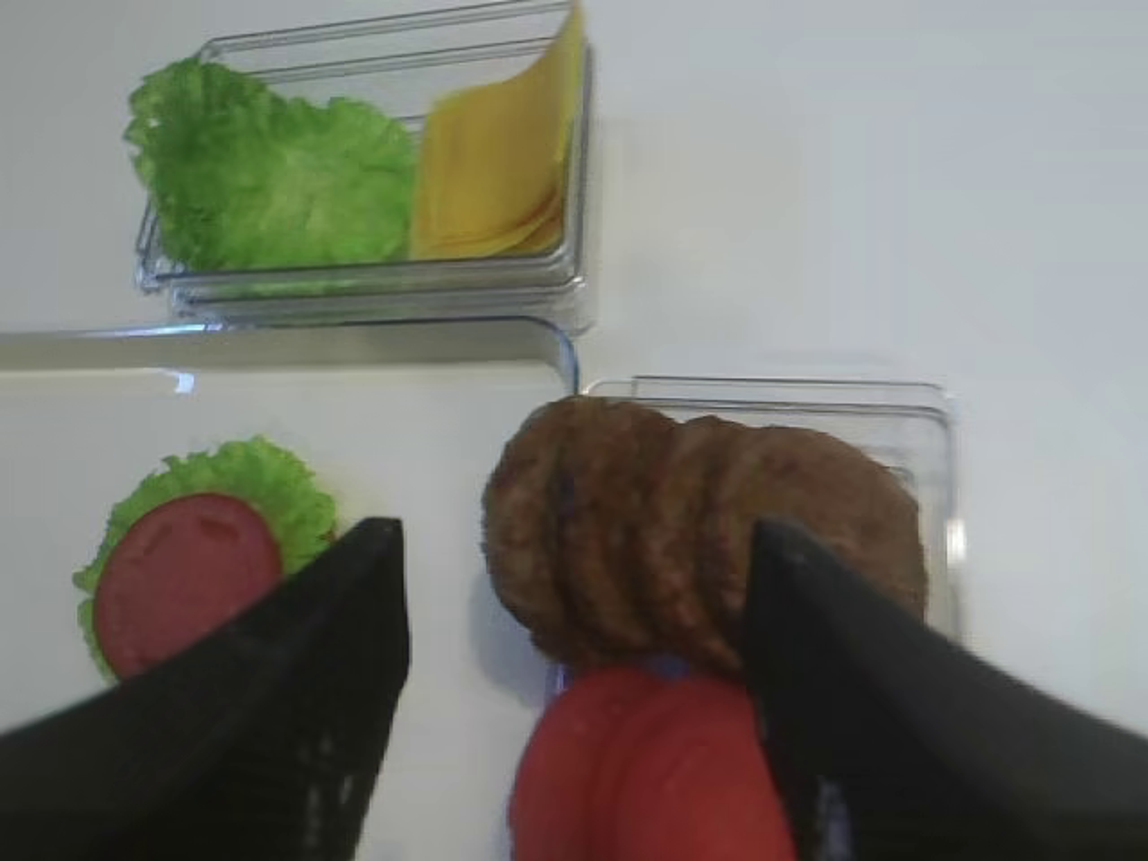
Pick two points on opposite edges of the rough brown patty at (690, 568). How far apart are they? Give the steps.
Physical span ≈ 8.4 cm
Edge pixels: (687, 659), (695, 421)
Apparent span = √((695 - 687)² + (659 - 421)²) = 238 px
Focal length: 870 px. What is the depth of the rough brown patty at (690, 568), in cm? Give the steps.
Depth = focal length × physical span / apparent span = 870 × 8.4 / 238 = 30.7 cm
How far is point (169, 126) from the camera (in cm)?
38.3
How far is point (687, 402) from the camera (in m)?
0.376
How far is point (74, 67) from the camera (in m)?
0.556
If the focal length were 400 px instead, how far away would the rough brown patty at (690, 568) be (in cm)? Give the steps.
Depth = focal length × physical span / apparent span = 400 × 8.4 / 238 = 14.1 cm
